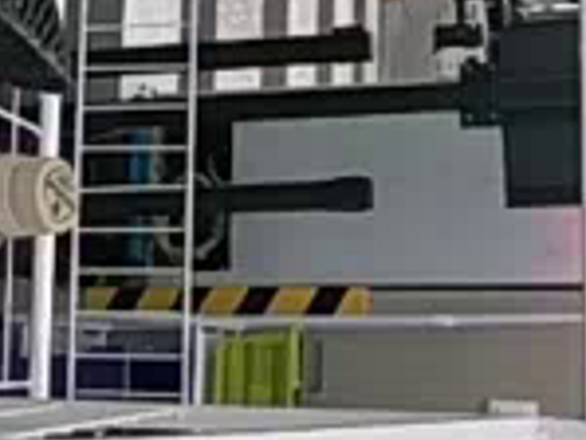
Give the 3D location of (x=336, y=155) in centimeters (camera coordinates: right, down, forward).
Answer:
(12.1, -16.9, 228.7)

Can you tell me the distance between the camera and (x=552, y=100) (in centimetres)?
138.5

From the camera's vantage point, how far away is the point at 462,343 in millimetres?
2086

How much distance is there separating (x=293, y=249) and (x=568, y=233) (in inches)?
28.14

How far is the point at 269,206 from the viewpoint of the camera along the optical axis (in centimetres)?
179.0

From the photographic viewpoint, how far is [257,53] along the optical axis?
1.839m

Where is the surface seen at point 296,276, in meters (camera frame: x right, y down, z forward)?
(0.017, 0.153, 2.262)

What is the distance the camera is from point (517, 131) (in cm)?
144.6

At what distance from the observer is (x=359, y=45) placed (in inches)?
69.64

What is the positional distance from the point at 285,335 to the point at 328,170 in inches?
21.27

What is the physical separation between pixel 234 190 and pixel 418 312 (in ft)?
2.130

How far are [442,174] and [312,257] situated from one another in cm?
40.1

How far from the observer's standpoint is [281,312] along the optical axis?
7.266 ft

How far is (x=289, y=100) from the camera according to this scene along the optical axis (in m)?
1.514

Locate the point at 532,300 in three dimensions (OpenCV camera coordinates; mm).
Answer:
(607, 203, 2095)

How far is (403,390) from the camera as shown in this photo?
2.101 meters
